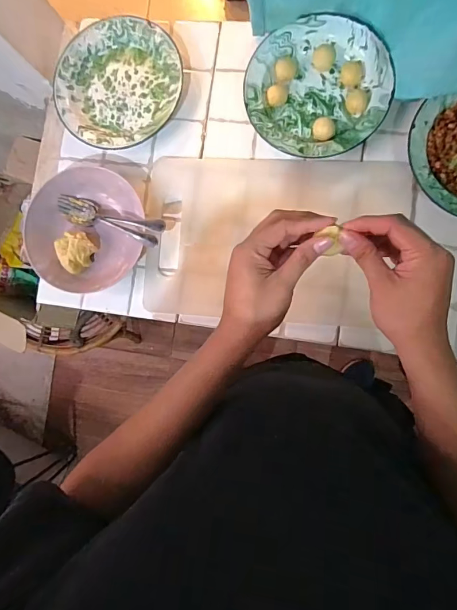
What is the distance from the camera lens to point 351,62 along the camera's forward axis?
0.59 metres

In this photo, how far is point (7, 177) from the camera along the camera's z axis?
3.107 ft

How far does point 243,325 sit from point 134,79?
0.51 metres

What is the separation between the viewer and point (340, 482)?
48.6 centimetres

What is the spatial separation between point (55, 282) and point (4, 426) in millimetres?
1282

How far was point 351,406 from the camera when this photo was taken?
50.5 cm

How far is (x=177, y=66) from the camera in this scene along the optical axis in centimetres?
61.0

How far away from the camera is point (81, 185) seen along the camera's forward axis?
2.065 ft

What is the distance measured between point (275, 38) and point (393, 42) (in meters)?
0.17

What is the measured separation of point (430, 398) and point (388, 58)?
0.49 m

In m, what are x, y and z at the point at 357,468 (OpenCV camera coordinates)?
(0.163, 0.206, 0.487)

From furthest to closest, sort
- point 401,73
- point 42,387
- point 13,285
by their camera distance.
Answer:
1. point 42,387
2. point 13,285
3. point 401,73

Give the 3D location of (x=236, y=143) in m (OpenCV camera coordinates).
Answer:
(0.012, -0.258, 0.617)

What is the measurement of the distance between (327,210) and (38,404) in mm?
1438

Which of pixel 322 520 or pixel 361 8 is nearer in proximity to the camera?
pixel 322 520

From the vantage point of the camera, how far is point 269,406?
0.52 metres

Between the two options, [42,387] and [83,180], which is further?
[42,387]

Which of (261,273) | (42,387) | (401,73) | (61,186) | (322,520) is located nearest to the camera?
(261,273)

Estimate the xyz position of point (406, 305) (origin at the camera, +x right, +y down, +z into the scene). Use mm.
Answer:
(158, 1, 342)

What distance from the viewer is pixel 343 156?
1.925ft

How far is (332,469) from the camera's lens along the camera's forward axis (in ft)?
1.61

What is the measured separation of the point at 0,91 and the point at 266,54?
50.3 centimetres
